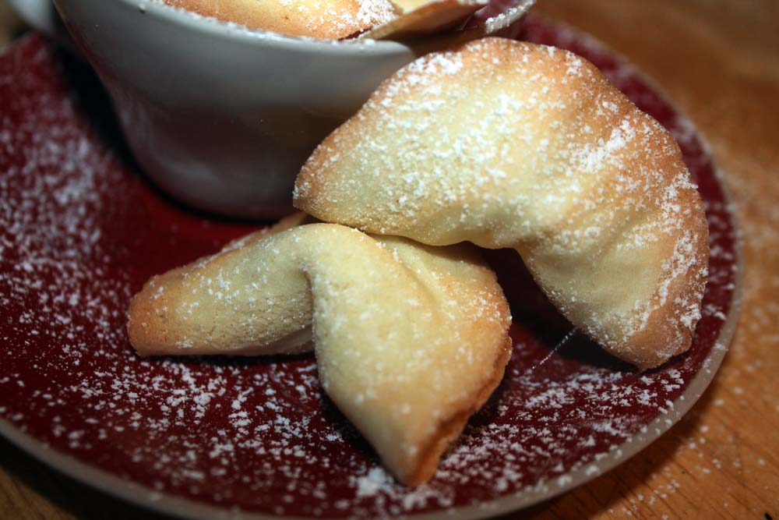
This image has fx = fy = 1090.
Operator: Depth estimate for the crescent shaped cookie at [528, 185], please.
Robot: 18.6 cm
